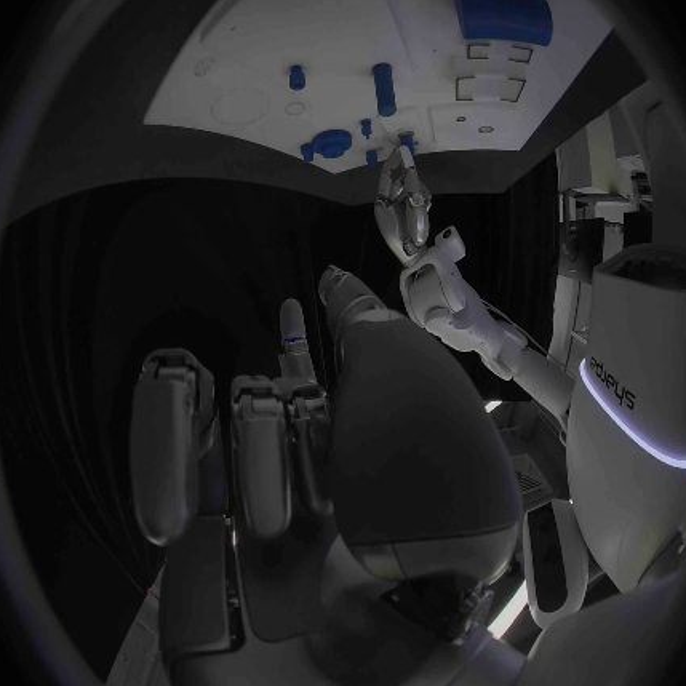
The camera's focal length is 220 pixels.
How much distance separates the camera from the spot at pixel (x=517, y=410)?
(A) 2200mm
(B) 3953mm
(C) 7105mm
A
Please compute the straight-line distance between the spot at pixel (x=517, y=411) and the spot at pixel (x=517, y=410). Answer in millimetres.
19mm
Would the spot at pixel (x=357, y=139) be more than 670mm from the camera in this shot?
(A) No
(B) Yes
A
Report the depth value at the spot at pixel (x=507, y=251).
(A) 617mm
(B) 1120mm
B
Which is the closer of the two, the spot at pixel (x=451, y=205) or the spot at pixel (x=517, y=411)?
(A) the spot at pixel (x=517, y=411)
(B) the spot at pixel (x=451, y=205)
B
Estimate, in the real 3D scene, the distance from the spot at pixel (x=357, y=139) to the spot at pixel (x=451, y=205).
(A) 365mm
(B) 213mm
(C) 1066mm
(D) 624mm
C
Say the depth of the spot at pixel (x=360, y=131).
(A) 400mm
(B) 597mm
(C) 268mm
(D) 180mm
C
